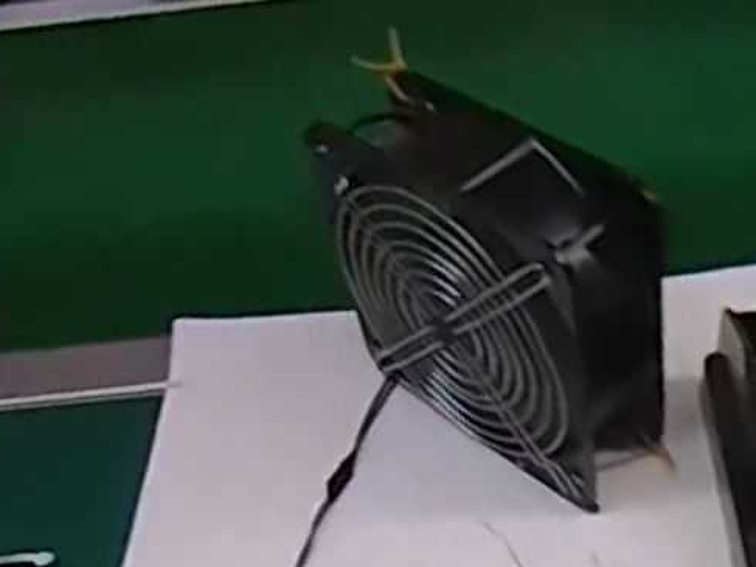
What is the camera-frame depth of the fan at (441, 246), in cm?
49.3
